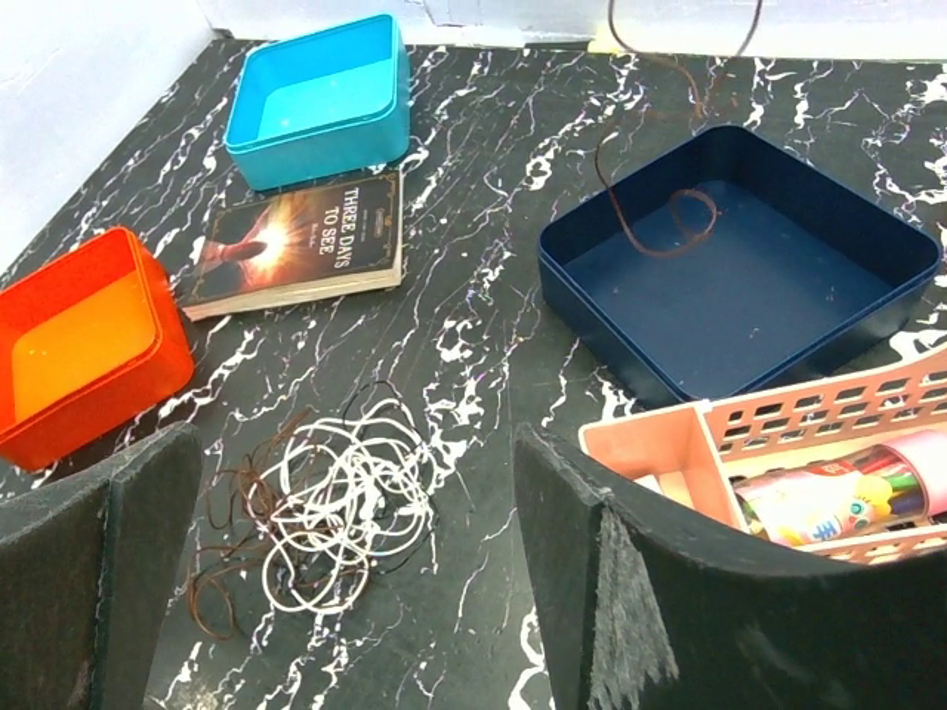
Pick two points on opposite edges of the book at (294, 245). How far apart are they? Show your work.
Real size ≈ 21.0 cm
Edge pixels: (197, 263), (402, 227)
Apparent size = √((402 - 197)² + (263 - 227)²) = 208 px
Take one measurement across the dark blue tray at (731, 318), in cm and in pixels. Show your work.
Real size ≈ 19.6 cm
Edge pixels: (598, 356), (856, 194)
Apparent size = √((856 - 598)² + (356 - 194)²) = 305 px
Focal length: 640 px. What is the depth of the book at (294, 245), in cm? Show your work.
Distance from the camera = focal length × real size / apparent size = 640 × 21.0 / 208 = 64.6 cm
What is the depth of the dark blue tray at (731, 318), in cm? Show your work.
Distance from the camera = focal length × real size / apparent size = 640 × 19.6 / 305 = 41.1 cm
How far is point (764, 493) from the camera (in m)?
0.342
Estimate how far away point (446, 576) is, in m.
0.418
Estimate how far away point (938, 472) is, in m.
0.326
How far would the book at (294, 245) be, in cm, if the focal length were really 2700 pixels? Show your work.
Distance from the camera = focal length × real size / apparent size = 2700 × 21.0 / 208 = 272.6 cm
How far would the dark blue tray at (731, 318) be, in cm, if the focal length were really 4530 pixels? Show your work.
Distance from the camera = focal length × real size / apparent size = 4530 × 19.6 / 305 = 291.1 cm
